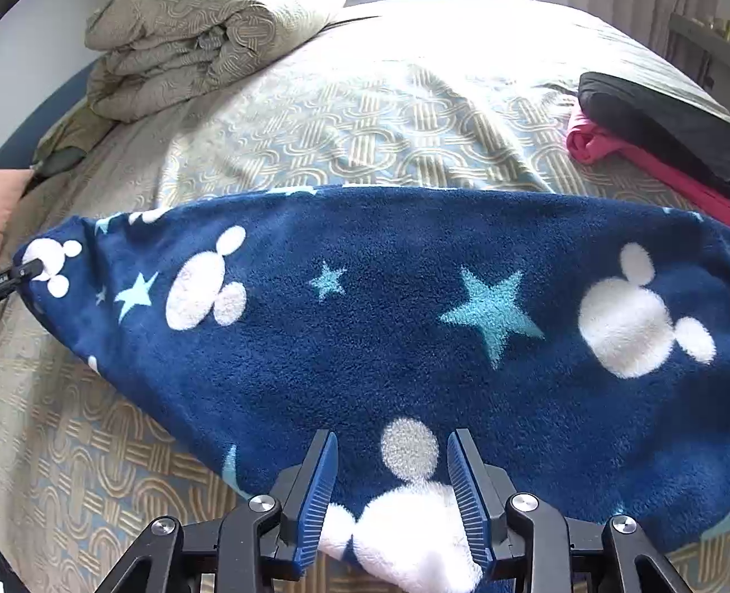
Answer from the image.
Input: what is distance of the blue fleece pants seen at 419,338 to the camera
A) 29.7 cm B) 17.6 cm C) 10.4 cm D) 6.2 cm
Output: B)
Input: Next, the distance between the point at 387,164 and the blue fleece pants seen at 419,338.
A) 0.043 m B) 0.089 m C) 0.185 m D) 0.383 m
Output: C)
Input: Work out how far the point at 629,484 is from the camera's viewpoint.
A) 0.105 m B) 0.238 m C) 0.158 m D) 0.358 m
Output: A)
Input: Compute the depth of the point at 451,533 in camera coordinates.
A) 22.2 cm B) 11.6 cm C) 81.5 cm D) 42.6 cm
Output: B)
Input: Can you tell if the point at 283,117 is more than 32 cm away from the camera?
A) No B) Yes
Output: B)
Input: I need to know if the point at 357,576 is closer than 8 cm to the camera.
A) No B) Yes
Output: A)
